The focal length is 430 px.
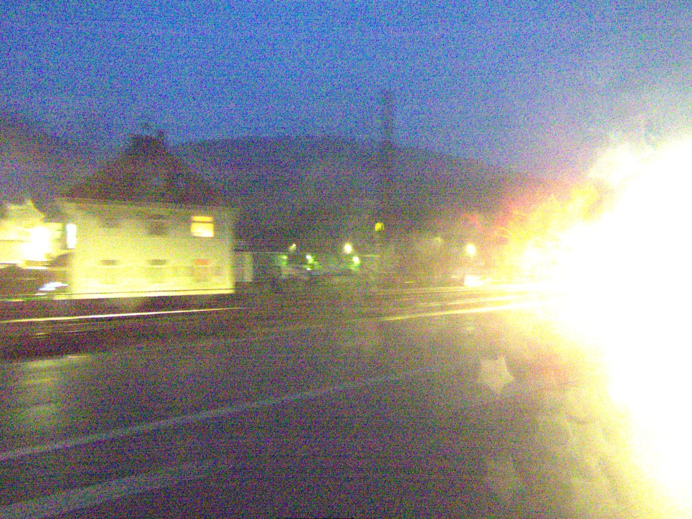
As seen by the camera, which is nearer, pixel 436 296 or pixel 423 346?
pixel 423 346

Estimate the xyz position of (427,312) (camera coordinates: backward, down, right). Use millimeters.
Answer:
(-12242, 1464, 2300)

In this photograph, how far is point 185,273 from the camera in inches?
1370

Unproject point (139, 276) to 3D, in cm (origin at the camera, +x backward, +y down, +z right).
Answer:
(-3285, 125, -1631)

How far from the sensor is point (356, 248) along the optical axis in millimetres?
64112

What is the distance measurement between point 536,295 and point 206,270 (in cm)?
2651

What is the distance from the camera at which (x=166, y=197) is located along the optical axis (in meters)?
33.4

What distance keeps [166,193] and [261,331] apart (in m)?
29.0

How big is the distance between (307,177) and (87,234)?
1766 centimetres

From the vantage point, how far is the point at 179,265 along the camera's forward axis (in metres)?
34.5

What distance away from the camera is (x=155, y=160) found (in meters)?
35.9

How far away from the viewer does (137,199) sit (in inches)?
1269

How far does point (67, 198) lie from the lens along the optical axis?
29.7 meters

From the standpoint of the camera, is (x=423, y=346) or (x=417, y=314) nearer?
(x=423, y=346)

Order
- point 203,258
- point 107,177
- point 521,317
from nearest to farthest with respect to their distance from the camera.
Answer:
point 521,317
point 107,177
point 203,258

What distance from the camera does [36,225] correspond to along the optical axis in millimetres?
52549

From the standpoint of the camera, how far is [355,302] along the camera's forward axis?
485 inches

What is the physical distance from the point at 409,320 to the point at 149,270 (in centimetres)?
2892

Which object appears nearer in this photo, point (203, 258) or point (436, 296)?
point (436, 296)

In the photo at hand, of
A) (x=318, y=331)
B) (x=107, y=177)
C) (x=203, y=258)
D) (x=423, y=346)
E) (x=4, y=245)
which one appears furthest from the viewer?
(x=4, y=245)

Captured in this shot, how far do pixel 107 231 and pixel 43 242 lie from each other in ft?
103

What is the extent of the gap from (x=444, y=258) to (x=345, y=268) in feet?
57.9

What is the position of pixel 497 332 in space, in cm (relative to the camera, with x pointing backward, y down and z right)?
(-909, 148, 317)
